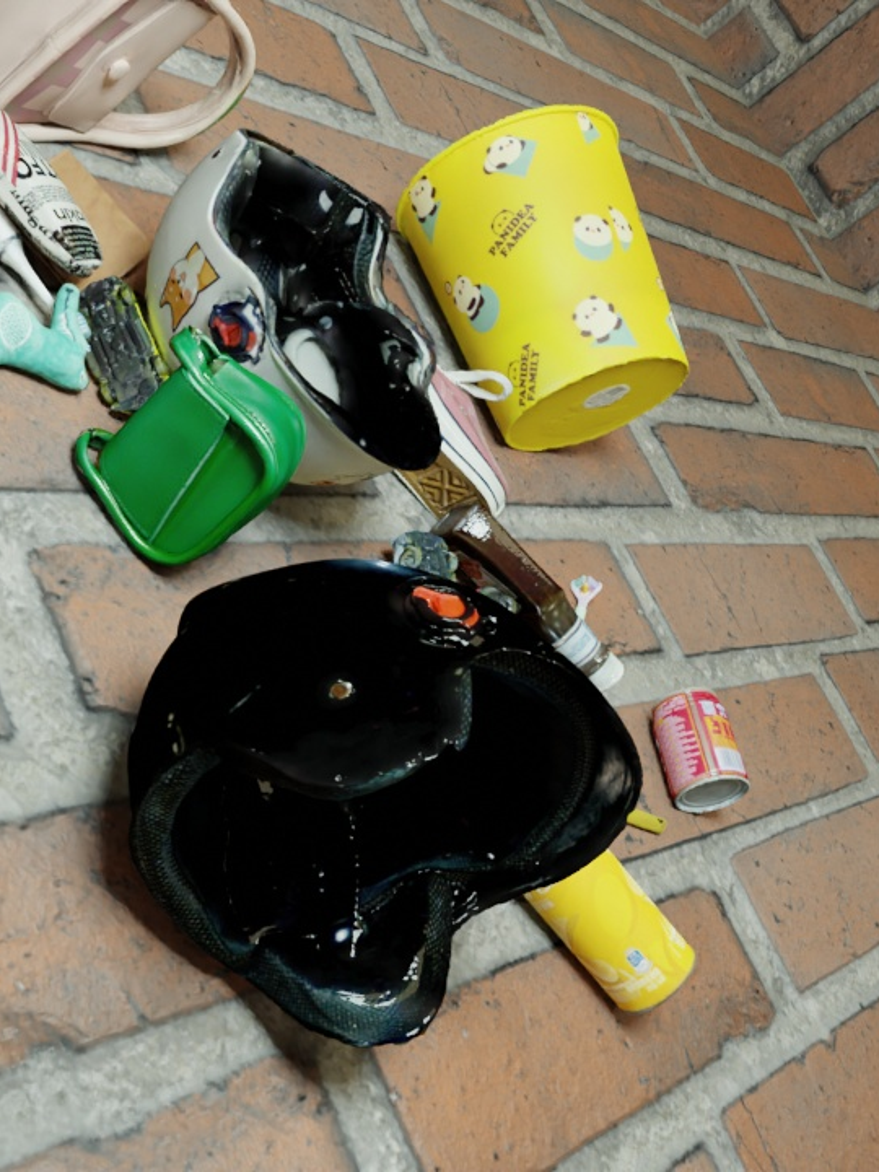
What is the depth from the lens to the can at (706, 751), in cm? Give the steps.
Edge pixels: (681, 691), (715, 811)
Physical size across the line of sight: about 11.0 cm
Size in pixels = sqrt((715 - 681)^2 + (811 - 691)^2) = 125 px
Focal length: about 1490 px
Distance = focal length * physical size / size in pixels = 1490 * 11.0 / 125 = 131.1 cm
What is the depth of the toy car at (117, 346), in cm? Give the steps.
Edge pixels: (91, 281), (139, 408)
Physical size across the line of sight: about 9.5 cm
Size in pixels = sqrt((139 - 91)^2 + (408 - 281)^2) = 136 px
Distance = focal length * physical size / size in pixels = 1490 * 9.5 / 136 = 104.1 cm
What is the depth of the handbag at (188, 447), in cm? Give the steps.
Edge pixels: (275, 387), (127, 543)
Physical size across the line of sight: about 13.9 cm
Size in pixels = sqrt((275 - 127)^2 + (543 - 387)^2) = 215 px
Distance = focal length * physical size / size in pixels = 1490 * 13.9 / 215 = 96.3 cm
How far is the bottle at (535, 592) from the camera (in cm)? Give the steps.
Edge pixels: (450, 511), (622, 676)
Physical size across the line of sight: about 19.7 cm
Size in pixels = sqrt((622 - 450)^2 + (676 - 511)^2) = 238 px
Distance = focal length * physical size / size in pixels = 1490 * 19.7 / 238 = 123.3 cm
